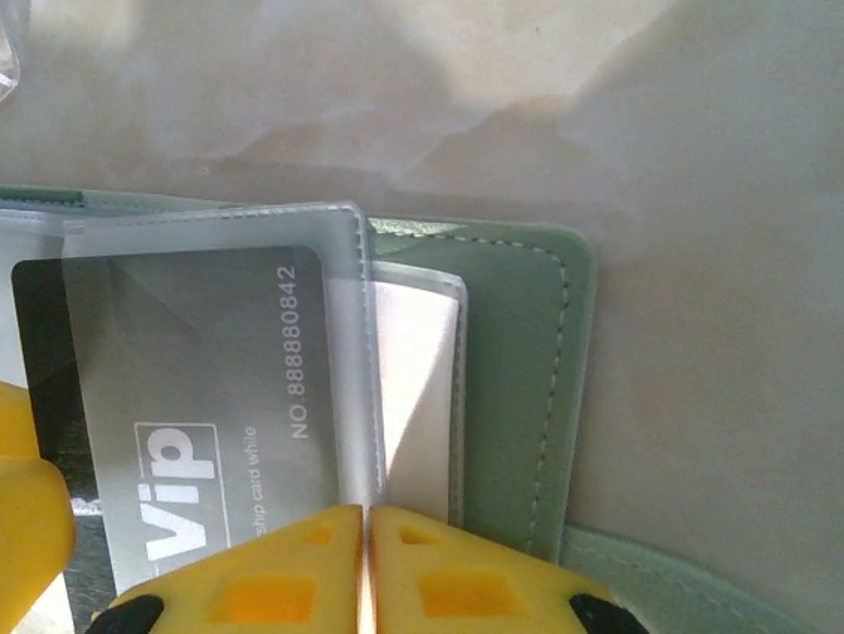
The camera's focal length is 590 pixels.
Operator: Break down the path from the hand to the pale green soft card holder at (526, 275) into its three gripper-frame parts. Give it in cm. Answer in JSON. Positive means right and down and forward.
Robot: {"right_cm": 2.1, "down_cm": -4.3, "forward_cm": 0.4}
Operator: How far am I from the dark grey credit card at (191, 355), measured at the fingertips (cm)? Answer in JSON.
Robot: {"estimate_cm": 4.0}
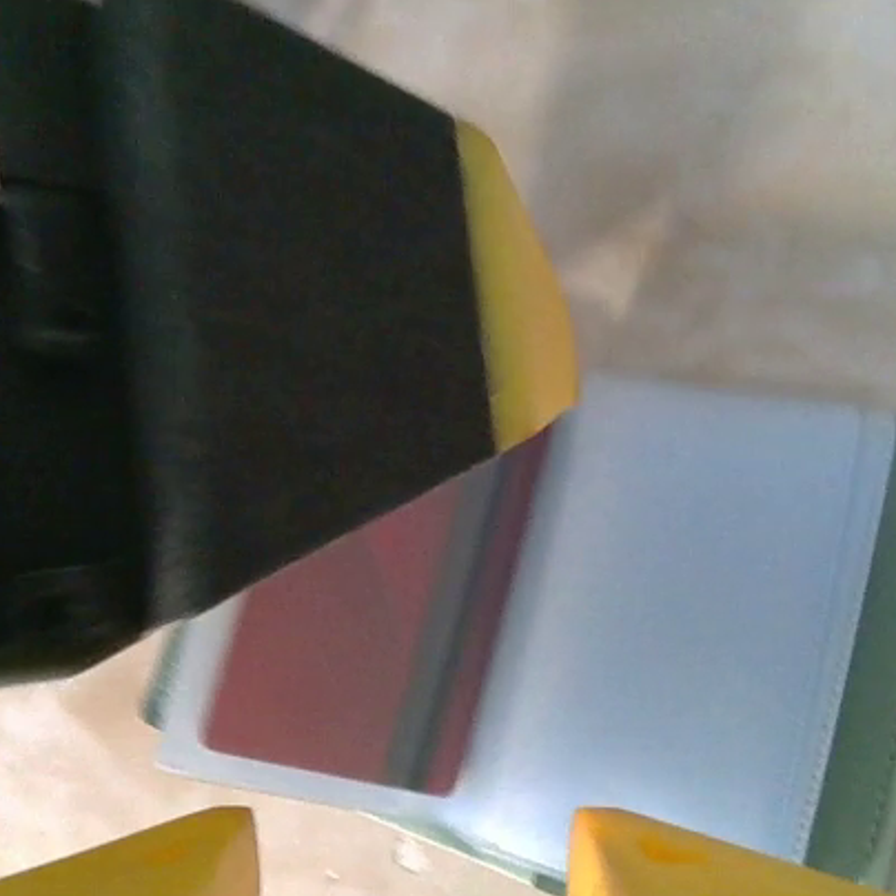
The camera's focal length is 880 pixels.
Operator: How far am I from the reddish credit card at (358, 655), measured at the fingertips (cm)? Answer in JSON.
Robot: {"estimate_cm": 9.5}
